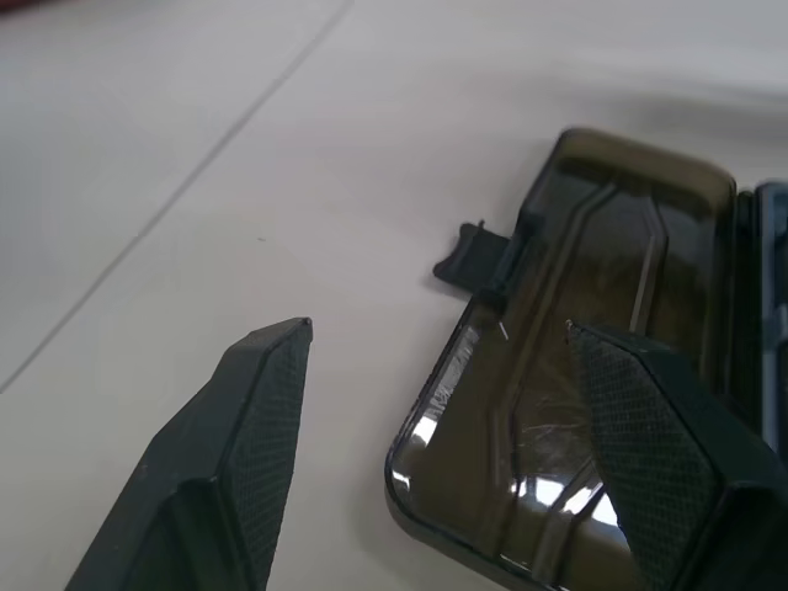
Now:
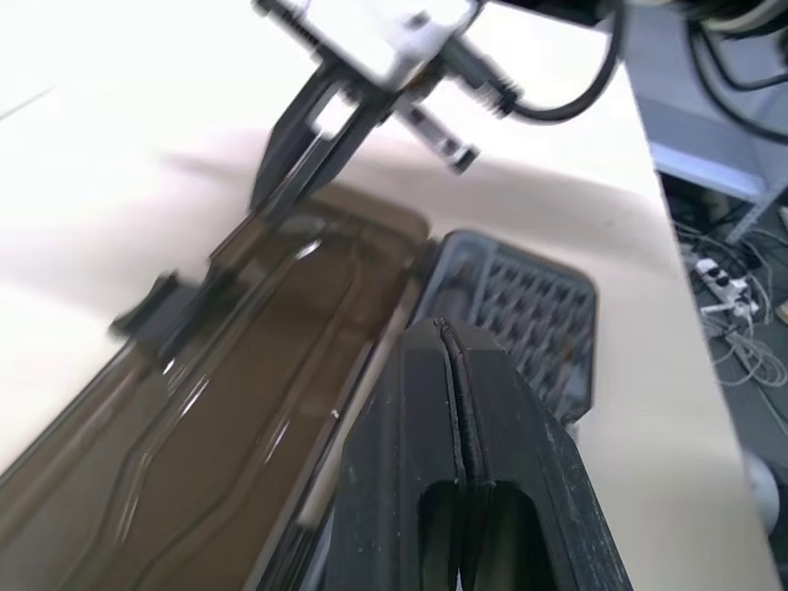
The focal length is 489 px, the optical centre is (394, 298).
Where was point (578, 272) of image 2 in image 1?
out of view
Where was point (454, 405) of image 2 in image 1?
on the gripper
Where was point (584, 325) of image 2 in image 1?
out of view
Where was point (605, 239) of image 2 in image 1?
out of view
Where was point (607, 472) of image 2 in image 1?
out of view
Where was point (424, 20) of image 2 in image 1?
out of view
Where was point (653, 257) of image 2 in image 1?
out of view
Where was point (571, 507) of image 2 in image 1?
on the gripper
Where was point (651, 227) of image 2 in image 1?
out of view
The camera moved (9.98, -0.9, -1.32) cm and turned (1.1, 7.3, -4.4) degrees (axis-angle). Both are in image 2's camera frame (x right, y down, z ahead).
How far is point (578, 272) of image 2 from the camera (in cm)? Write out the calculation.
In image 1: out of view, so can't triangulate
Estimated depth ≈ 24.4 cm
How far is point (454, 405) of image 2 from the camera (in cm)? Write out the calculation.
In image 1: it moves with the camera, so can't triangulate
Estimated depth ≈ 6.7 cm
